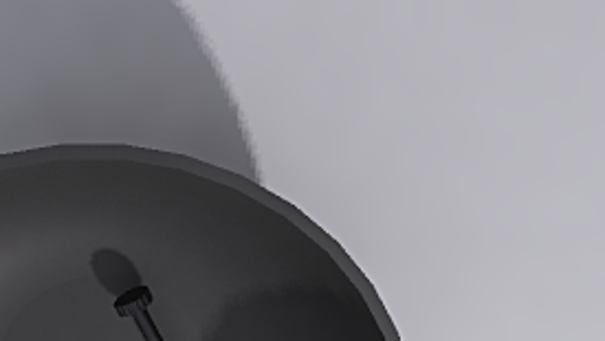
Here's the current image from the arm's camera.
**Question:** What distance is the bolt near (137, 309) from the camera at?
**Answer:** approximately 22.2cm

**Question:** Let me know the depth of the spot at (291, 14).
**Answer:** approximately 22.4cm

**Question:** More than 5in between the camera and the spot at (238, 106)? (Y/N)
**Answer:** Y

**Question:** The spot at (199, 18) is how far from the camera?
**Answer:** approximately 22.0cm

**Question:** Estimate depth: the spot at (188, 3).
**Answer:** approximately 21.9cm

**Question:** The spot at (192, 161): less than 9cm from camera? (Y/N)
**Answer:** N

